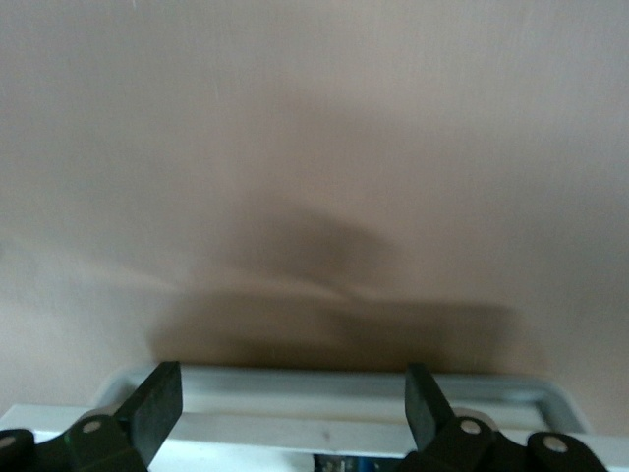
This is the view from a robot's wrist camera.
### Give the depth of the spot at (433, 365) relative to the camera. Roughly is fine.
approximately 9 inches

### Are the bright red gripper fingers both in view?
Both are in view, but they're black.

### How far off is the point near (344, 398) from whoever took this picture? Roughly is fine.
approximately 9 inches

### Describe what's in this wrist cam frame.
Two black gripper fingers at the bottom edge, in front of a pale grey-white tray-like object, with a plain beige surface beyond it that has soft dark shadows on it.

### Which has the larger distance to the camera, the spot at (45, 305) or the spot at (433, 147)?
the spot at (45, 305)

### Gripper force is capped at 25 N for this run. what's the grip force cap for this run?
25 N

